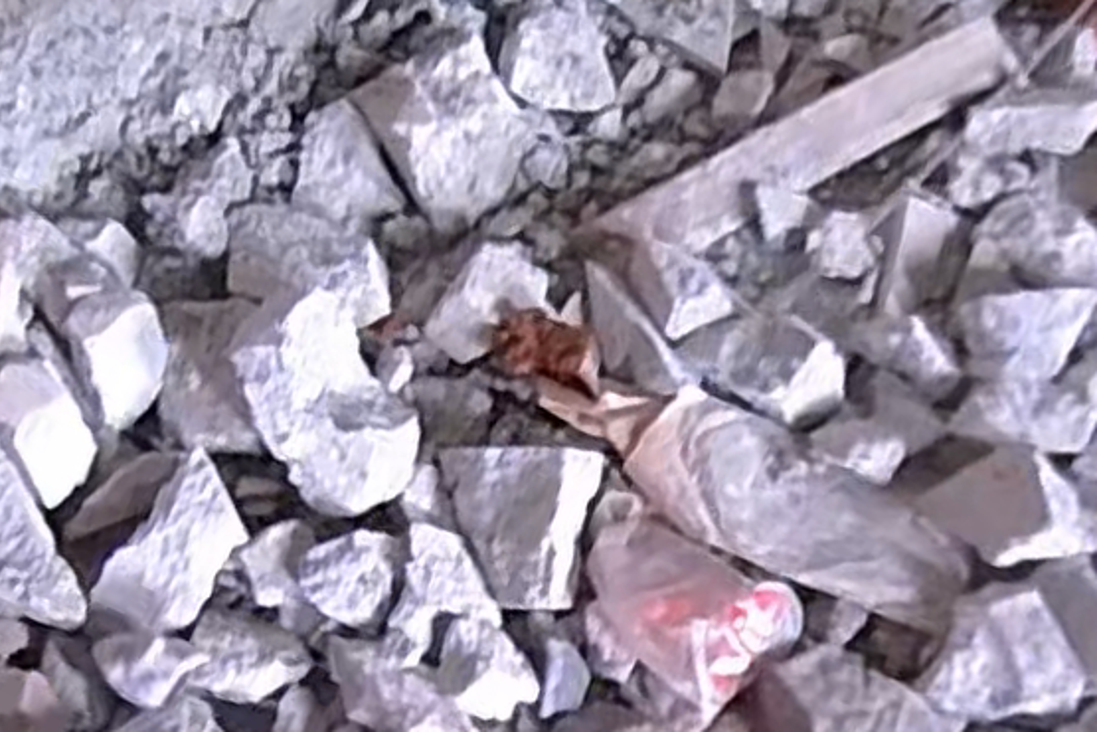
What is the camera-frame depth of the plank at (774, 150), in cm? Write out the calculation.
Edge pixels: (632, 236), (1001, 36)
Physical size parallel to the image plane ≈ 23.4 cm
Size in pixels = √((1001 - 632)² + (236 - 36)²) = 420 px
Focal length ≈ 1250 px
Depth = focal length · physical size / size in pixels = 1250 · 23.4 / 420 = 69.6 cm
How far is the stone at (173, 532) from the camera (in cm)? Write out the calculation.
Edge pixels: (214, 463), (88, 630)
Physical size parallel to the image plane ≈ 9.5 cm
Size in pixels = √((214 - 88)² + (630 - 463)²) = 209 px
Depth = focal length · physical size / size in pixels = 1250 · 9.5 / 209 = 56.8 cm
